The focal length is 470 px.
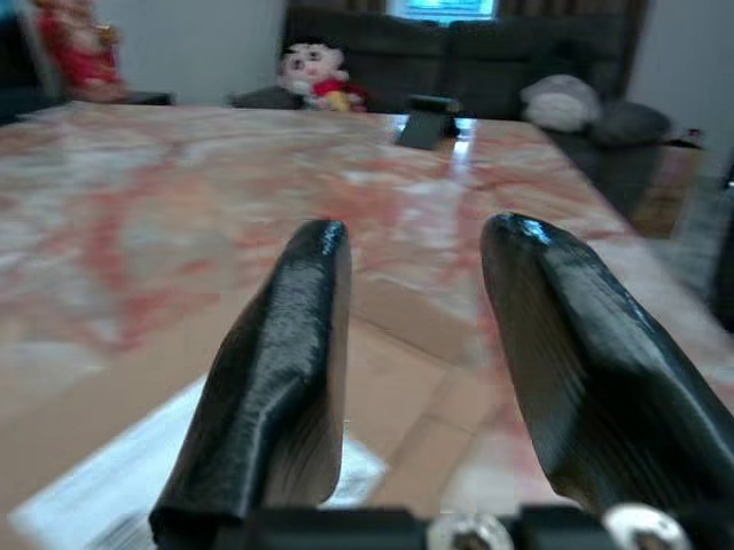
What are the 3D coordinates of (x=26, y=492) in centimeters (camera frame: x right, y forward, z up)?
(-13.5, 18.5, -9.0)

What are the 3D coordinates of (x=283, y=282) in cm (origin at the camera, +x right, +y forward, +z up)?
(-1.2, 6.8, -0.2)

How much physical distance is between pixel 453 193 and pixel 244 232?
226 mm

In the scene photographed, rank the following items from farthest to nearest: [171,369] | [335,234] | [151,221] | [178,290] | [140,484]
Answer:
[151,221], [178,290], [171,369], [140,484], [335,234]

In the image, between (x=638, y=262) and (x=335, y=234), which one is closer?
(x=335, y=234)

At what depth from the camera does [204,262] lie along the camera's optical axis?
35.1 cm

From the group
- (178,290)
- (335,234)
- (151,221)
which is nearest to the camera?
(335,234)

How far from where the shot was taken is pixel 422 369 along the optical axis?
0.252m

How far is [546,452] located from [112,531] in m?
0.170

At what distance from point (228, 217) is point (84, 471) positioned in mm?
269

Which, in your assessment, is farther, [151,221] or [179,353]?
[151,221]

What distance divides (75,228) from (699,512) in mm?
457

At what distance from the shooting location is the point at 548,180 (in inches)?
21.55

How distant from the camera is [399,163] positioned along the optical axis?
1.938ft

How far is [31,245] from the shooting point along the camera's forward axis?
0.374 meters

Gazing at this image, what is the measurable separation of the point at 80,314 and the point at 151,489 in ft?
0.502

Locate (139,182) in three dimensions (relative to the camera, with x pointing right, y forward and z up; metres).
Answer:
(-0.247, 0.505, 0.091)

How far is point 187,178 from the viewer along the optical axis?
1.714 feet

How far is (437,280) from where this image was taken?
33.6 cm

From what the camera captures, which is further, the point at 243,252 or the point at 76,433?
the point at 243,252

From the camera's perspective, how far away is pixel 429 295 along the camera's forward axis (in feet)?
1.042

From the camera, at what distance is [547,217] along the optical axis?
0.448 m

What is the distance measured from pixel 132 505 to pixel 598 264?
0.628ft
